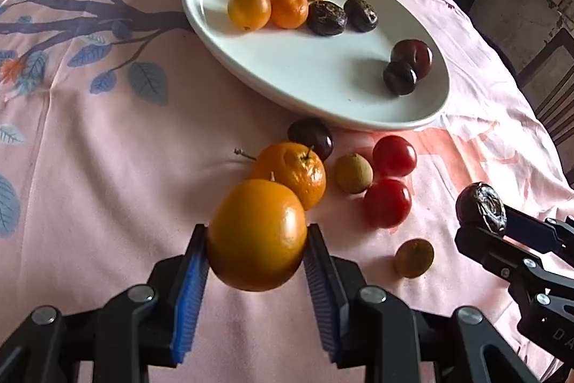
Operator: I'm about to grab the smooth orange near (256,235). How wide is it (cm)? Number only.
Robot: 3.3
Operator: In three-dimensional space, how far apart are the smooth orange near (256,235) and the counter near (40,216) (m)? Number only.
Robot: 0.123
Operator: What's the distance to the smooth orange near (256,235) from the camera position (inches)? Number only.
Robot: 3.9
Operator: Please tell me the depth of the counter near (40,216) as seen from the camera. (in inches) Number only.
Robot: 5.7
